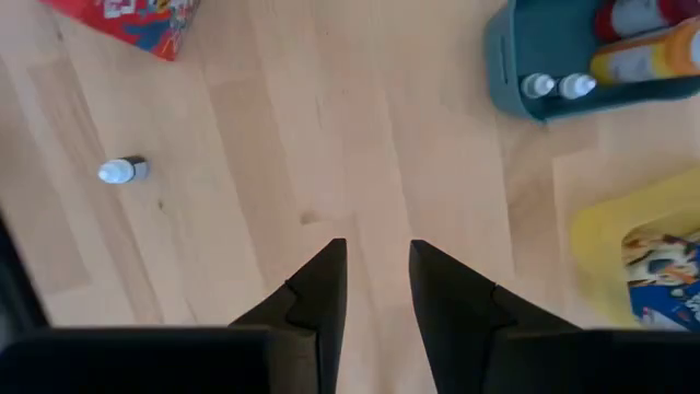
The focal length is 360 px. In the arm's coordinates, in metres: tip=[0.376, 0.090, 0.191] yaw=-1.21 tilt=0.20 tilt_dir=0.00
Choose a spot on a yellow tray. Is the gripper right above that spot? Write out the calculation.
Yellow tray: pixel (660, 208)
Going straight down, the gripper lands at: (345, 175)
Error right in the image ≈ 0.254 m
Error up in the image ≈ -0.022 m
Image right, in the arm's axes = (cos(yaw), sin(yaw)) = (cos(-1.21), sin(-1.21)) = (0.353, -0.936)
Image up, in the arm's axes = (-sin(yaw), cos(yaw)) = (0.936, 0.353)
Move = error right · image right + error up · image up = 0.254 · (0.353, -0.936) + (-0.022) · (0.936, 0.353) = (0.069, -0.246) m
Target = tip + move = (0.376, 0.090) + (0.069, -0.246) = (0.445, -0.156) m
Distance to move = √(0.069² + (-0.246)²) = 0.255 m
Lined up (within 0.02 m)? 0.255 ≥ 0.02, so no
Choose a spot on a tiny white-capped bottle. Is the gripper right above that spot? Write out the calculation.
Tiny white-capped bottle: pixel (125, 170)
Going straight down, the gripper lands at: (345, 175)
Error right in the image ≈ -0.163 m
Error up in the image ≈ 0.009 m
Image right, in the arm's axes = (cos(yaw), sin(yaw)) = (cos(-1.21), sin(-1.21)) = (0.353, -0.936)
Image up, in the arm's axes = (-sin(yaw), cos(yaw)) = (0.936, 0.353)
Move = error right · image right + error up · image up = -0.163 · (0.353, -0.936) + 0.009 · (0.936, 0.353) = (-0.049, 0.156) m
Target = tip + move = (0.376, 0.090) + (-0.049, 0.156) = (0.327, 0.246) m
Distance to move = √((-0.049)² + 0.156²) = 0.164 m
Lined up (within 0.02 m)? 0.164 ≥ 0.02, so no
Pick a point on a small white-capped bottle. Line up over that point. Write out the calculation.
Small white-capped bottle: pixel (538, 83)
Going straight down, the gripper lands at: (345, 175)
Error right in the image ≈ 0.143 m
Error up in the image ≈ 0.074 m
Image right, in the arm's axes = (cos(yaw), sin(yaw)) = (cos(-1.21), sin(-1.21)) = (0.353, -0.936)
Image up, in the arm's axes = (-sin(yaw), cos(yaw)) = (0.936, 0.353)
Move = error right · image right + error up · image up = 0.143 · (0.353, -0.936) + 0.074 · (0.936, 0.353) = (0.120, -0.108) m
Target = tip + move = (0.376, 0.090) + (0.120, -0.108) = (0.496, -0.018) m
Distance to move = √(0.120² + (-0.108)²) = 0.161 m
Lined up to begin with (within 0.02 m)? 0.161 ≥ 0.02, so no
